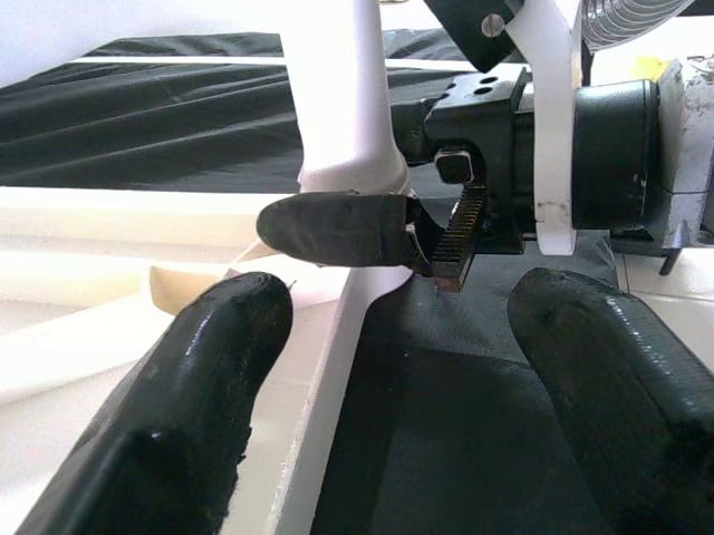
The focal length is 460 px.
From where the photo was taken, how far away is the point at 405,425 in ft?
0.541

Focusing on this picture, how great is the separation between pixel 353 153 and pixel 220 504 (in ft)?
0.443

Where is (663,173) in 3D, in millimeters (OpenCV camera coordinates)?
(90, -29, 135)

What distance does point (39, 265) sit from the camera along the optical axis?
19.7cm

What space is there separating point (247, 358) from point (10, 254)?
19.4 centimetres

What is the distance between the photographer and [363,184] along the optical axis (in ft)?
0.578

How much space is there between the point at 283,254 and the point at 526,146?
0.301 feet

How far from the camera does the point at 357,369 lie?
0.598ft

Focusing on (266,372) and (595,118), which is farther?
(595,118)

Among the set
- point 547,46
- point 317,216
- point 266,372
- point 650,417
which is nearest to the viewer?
point 650,417

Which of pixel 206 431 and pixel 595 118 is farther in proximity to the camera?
pixel 595 118

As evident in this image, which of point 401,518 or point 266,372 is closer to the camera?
point 266,372

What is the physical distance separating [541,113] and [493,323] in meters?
0.088

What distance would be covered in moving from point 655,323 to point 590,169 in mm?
88

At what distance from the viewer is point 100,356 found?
6.32 inches

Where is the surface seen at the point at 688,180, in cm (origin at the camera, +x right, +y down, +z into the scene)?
(9.2, -2.5, 12.8)

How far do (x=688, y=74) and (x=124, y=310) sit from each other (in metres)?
0.189

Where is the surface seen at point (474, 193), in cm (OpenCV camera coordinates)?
(4.0, -2.7, 16.0)

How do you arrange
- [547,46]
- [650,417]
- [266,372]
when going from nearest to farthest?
[650,417] < [266,372] < [547,46]

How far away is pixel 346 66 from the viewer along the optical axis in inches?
6.37

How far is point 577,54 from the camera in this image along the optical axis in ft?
0.415

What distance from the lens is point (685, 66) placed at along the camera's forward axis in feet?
0.409

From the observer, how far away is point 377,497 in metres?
0.146
